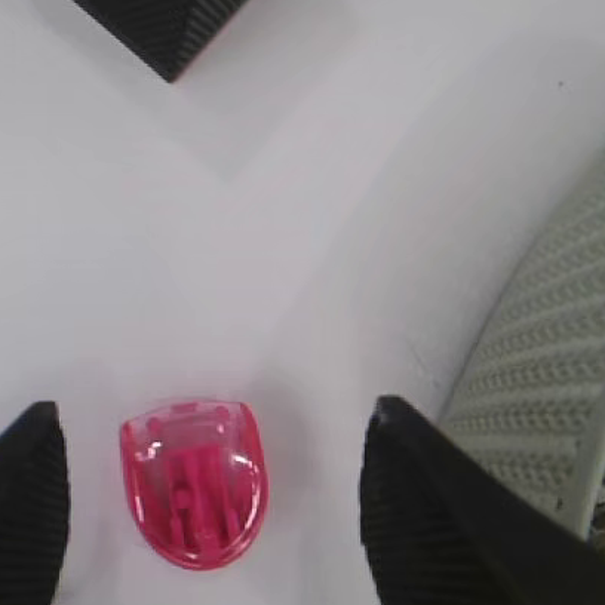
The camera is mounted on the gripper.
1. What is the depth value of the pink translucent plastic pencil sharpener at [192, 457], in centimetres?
19.2 centimetres
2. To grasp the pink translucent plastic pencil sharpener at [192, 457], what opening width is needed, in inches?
1.4 inches
